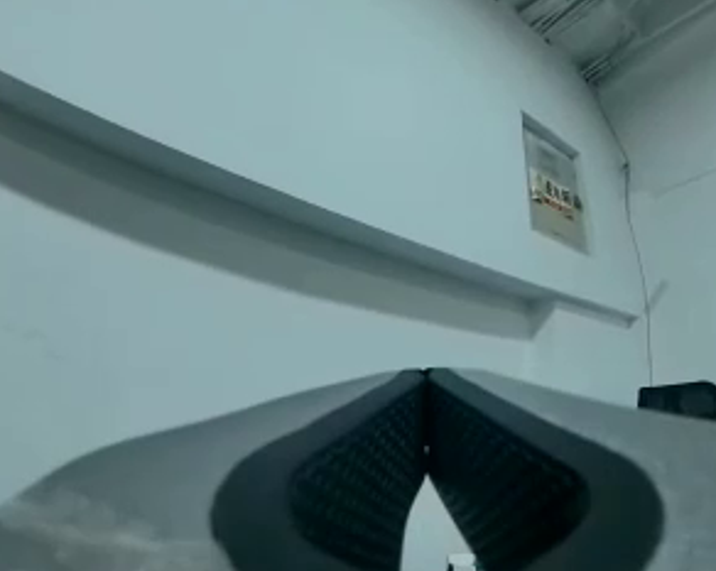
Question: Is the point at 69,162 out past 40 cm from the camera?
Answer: Yep.

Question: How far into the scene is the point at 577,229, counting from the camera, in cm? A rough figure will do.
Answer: ~134 cm.

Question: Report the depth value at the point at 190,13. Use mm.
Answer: ~658 mm.

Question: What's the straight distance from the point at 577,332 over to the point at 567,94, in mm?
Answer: ~1204 mm.

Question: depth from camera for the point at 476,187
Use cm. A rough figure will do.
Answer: ~102 cm.

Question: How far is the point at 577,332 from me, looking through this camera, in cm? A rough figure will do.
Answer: ~124 cm.

